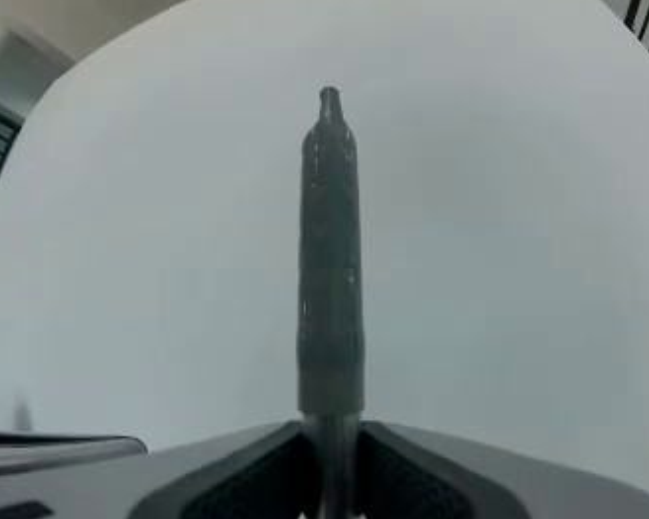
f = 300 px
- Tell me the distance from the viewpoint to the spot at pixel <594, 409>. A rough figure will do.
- 21 cm
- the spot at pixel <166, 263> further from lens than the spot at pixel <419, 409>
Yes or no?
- yes
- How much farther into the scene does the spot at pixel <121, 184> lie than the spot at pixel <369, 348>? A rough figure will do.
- 34 cm
